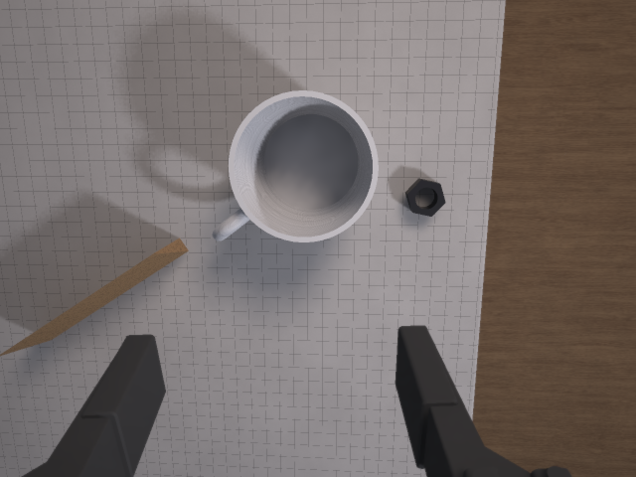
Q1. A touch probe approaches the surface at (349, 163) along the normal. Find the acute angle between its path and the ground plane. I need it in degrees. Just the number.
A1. 90

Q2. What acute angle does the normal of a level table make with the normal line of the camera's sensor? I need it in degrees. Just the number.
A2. 13

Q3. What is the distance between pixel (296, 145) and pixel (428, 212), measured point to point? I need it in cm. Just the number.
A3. 11.3

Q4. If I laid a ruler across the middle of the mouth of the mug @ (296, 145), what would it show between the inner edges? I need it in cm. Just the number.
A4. 8.7

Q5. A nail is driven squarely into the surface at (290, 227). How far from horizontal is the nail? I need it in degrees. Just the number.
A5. 5

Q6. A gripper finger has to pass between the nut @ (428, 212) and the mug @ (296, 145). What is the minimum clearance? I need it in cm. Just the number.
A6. 3.5

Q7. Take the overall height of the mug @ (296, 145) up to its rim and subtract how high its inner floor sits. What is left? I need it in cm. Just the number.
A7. 7.4

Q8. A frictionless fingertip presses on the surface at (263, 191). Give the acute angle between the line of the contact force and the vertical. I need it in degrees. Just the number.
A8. 84

